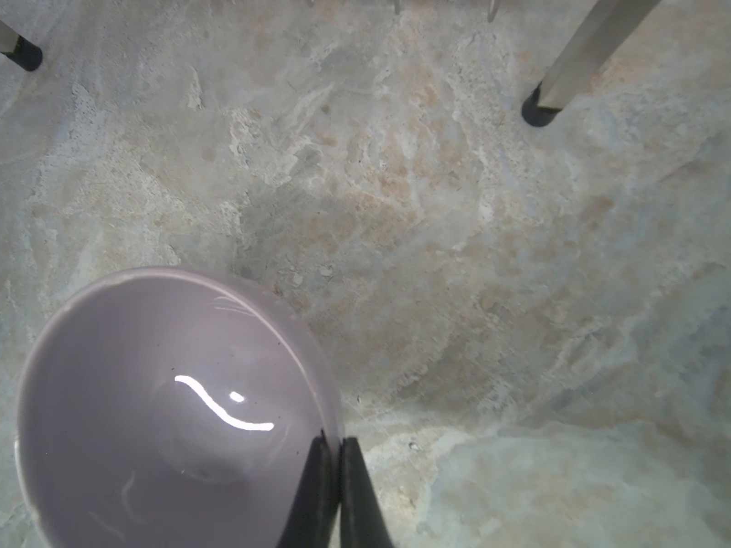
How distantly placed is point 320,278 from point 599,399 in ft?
0.47

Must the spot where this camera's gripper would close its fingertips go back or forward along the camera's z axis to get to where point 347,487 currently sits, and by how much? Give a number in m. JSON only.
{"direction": "back", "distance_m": 0.023}

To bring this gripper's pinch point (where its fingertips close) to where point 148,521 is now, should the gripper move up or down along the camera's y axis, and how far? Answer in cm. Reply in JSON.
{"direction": "down", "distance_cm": 3.8}

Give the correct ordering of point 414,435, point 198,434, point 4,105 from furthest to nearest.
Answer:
point 4,105, point 414,435, point 198,434

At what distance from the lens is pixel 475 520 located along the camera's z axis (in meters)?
0.15

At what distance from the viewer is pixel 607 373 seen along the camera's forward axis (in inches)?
6.09

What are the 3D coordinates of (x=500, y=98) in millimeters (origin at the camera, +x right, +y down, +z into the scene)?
(68, -85, 165)

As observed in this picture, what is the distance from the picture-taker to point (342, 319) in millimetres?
161

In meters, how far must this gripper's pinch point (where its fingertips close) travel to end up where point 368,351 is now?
0.07

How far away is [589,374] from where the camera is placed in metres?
0.15

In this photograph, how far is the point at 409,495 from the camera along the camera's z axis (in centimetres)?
15.3

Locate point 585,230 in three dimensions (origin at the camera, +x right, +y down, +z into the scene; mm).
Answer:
(105, -20, 160)

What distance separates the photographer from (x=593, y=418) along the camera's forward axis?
15.4 centimetres

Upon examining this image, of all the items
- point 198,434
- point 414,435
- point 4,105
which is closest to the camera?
point 198,434

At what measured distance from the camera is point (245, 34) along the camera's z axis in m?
0.17

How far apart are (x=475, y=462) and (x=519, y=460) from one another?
2.0 cm

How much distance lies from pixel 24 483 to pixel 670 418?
256mm

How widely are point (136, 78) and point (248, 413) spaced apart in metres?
0.20

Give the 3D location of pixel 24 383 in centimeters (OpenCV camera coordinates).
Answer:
(-11.1, 3.3, 8.9)

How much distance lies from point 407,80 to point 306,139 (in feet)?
0.20

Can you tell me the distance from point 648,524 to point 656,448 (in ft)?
0.10

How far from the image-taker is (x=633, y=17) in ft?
0.36

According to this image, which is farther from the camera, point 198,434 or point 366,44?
point 366,44

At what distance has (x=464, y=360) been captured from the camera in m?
0.16

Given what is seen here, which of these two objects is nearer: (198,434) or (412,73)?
(198,434)

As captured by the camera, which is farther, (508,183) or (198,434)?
(508,183)

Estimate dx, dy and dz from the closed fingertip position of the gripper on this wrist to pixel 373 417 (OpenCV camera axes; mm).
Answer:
(14, 18, 63)
